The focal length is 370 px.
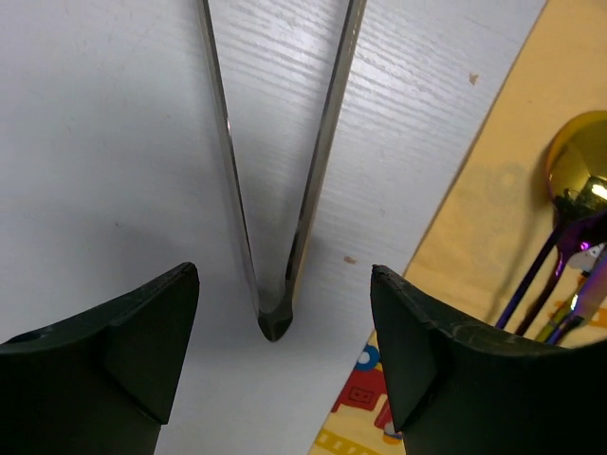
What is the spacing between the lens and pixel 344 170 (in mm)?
179

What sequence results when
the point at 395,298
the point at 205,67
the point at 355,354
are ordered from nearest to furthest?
the point at 395,298, the point at 205,67, the point at 355,354

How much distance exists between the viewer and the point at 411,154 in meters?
0.18

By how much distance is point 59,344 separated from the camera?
0.07 meters

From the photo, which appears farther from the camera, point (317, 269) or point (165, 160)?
point (317, 269)

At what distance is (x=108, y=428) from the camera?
81 millimetres

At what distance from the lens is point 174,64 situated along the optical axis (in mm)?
158

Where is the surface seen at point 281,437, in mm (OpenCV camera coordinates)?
(-9, 127, 227)

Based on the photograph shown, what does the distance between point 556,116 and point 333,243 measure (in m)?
0.12

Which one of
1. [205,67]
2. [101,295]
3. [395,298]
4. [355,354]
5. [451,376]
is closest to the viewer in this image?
[451,376]

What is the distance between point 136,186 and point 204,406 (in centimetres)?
13.2

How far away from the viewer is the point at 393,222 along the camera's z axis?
0.19 meters

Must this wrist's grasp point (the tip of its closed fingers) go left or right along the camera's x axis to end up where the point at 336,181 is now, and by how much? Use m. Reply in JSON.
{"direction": "right", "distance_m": 0.025}

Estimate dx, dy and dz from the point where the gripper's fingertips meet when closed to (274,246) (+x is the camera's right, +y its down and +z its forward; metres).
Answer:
(-0.006, -0.009, 0.039)

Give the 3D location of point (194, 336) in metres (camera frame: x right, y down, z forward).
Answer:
(-0.055, 0.056, 0.200)

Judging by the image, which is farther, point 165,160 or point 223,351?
point 223,351

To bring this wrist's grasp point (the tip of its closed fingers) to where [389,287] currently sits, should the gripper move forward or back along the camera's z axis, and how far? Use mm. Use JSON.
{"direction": "back", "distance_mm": 34}

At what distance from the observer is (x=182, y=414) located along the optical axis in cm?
21.6

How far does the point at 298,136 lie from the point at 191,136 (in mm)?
49

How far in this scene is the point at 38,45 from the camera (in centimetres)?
15.1

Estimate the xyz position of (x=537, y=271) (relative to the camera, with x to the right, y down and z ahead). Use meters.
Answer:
(0.134, 0.022, 0.205)

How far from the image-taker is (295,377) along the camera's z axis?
0.703ft

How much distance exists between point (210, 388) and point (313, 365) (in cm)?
6.0

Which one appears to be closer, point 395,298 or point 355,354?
point 395,298

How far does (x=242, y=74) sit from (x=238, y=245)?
0.260ft

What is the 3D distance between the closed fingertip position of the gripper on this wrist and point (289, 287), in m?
0.05

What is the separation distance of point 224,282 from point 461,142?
13.7 centimetres
